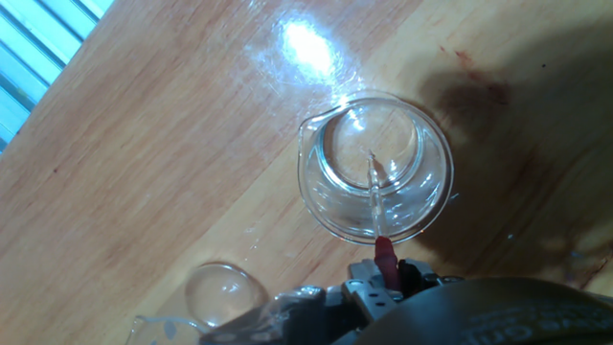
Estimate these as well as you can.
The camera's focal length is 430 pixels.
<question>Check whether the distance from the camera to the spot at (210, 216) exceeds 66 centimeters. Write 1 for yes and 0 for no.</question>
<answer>0</answer>
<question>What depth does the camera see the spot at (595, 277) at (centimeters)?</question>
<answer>32.9 centimeters.</answer>
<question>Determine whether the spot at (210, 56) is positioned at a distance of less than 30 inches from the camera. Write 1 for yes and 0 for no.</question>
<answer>1</answer>
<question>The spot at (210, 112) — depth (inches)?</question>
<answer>13.0 inches.</answer>
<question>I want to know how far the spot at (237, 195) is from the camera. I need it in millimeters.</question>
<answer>343 millimeters.</answer>
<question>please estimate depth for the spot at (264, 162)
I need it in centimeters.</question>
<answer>33.4 centimeters.</answer>
